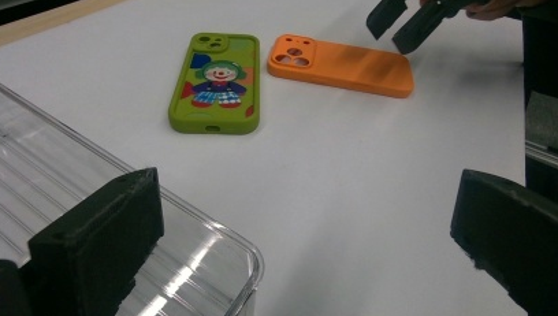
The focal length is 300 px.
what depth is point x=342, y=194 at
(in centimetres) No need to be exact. 22 centimetres.
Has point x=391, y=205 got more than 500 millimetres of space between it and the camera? No.
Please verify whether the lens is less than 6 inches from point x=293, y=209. No.
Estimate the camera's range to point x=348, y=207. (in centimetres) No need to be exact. 21 centimetres.
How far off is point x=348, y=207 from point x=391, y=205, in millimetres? 33 millimetres.
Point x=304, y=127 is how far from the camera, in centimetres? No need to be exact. 26 centimetres.
